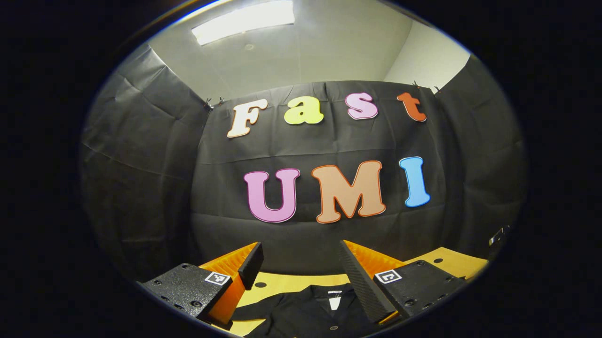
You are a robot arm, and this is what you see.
depth at the point at column 268, row 273:
565 millimetres.
measured distance the point at column 417, row 158 to the point at column 330, row 184:
475 millimetres.
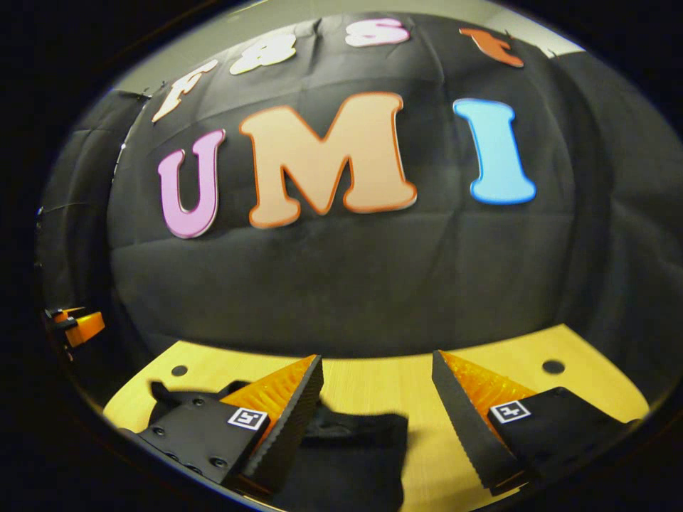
depth at the point at column 179, row 358:
475 millimetres.
measured distance the point at column 426, row 115 to the point at column 193, row 233:
631 millimetres.
